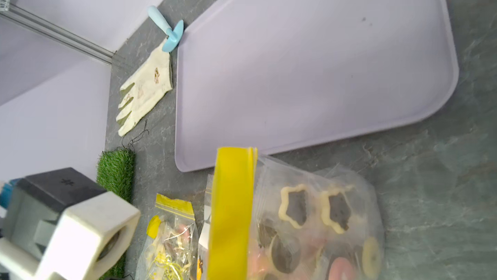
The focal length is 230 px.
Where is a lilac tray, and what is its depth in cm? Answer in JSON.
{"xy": [316, 58], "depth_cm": 27.5}
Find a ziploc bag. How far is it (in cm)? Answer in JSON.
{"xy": [166, 260], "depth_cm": 37.4}
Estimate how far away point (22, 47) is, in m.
0.659
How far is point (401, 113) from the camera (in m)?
0.213
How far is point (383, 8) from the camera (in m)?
0.233
